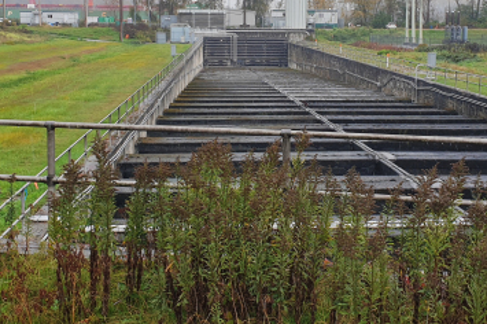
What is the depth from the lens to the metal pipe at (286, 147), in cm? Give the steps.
Edges: (286, 129), (286, 165)
Actual size parallel to the image plane ~ 27.2 cm
Size in pixels = 165 - 129 = 36 px
Focal length ~ 640 px
Depth = focal length * actual size / size in pixels = 640 * 27.2 / 36 = 483.6 cm
